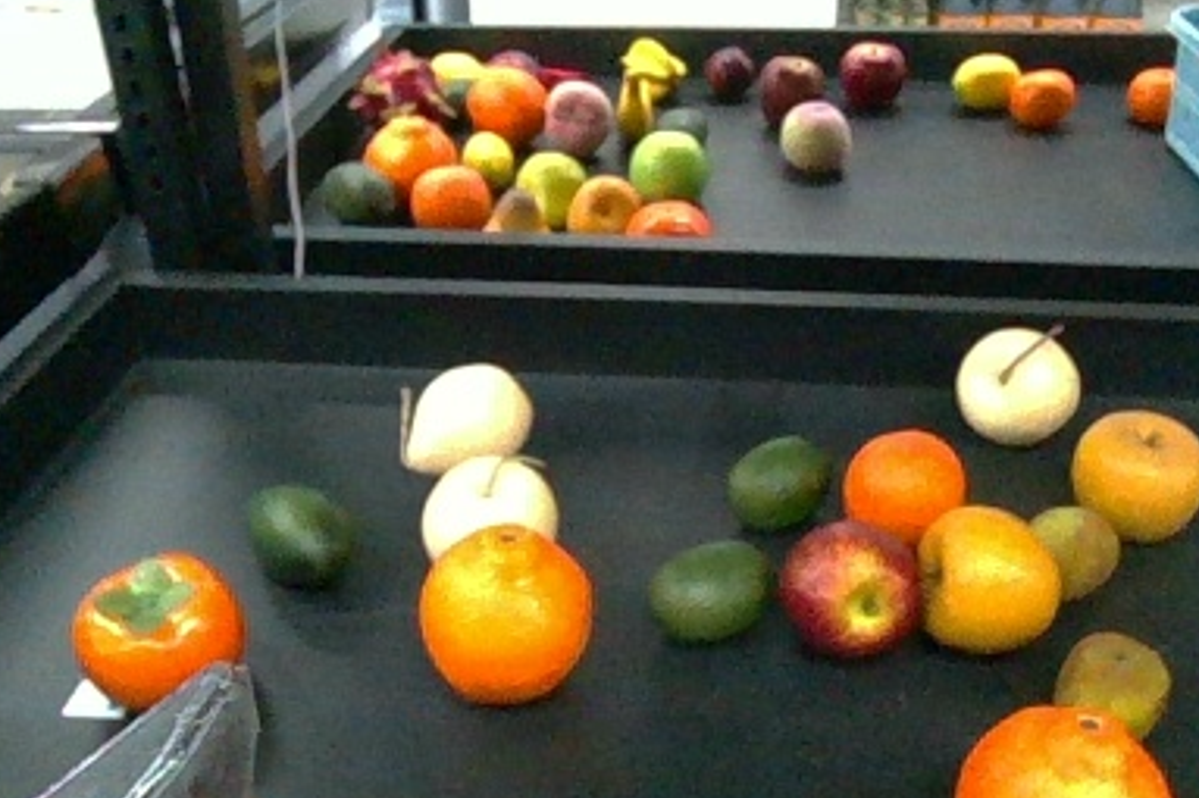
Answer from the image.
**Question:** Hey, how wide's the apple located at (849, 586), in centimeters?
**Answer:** 7.8 centimeters

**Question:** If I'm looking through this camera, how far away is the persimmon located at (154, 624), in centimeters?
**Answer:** 67.8 centimeters

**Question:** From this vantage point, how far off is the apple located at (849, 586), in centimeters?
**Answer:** 71.1 centimeters

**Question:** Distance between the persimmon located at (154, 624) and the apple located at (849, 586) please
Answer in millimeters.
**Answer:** 386 millimeters

